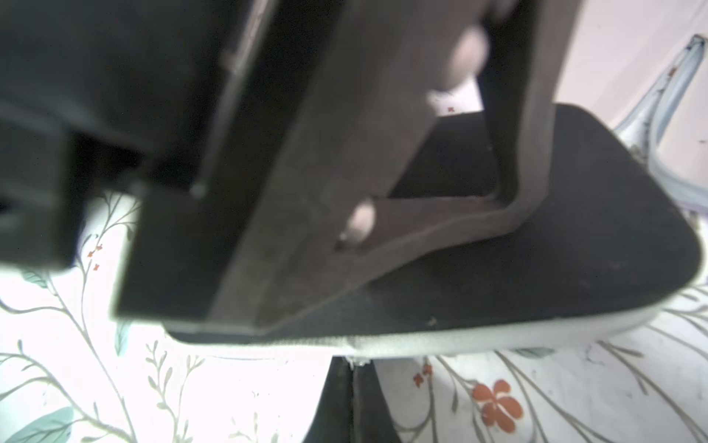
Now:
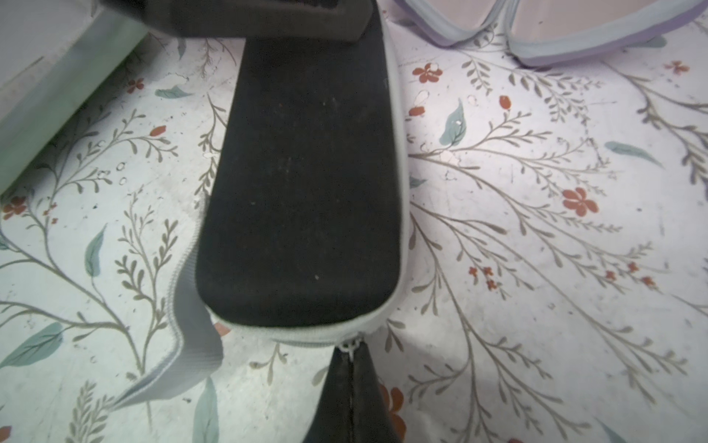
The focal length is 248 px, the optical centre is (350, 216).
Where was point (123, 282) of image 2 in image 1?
[148, 378]
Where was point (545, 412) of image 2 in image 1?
out of view
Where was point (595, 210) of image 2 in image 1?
out of view
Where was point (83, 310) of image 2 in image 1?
[99, 402]
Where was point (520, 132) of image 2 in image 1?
out of view
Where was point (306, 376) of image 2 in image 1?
out of view
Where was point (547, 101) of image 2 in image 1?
out of view
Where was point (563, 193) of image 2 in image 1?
out of view
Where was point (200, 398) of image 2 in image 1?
out of view
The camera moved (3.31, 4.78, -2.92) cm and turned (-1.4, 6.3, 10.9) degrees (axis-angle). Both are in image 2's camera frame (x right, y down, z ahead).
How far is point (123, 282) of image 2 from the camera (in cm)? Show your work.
Match in image 1: (148, 378)
Lens distortion: small, but non-square pixels can throw off triangulation
Estimated depth ≈ 12.9 cm
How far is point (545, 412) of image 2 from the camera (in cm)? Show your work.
Match in image 1: out of view, so can't triangulate
Estimated depth ≈ 9.1 cm
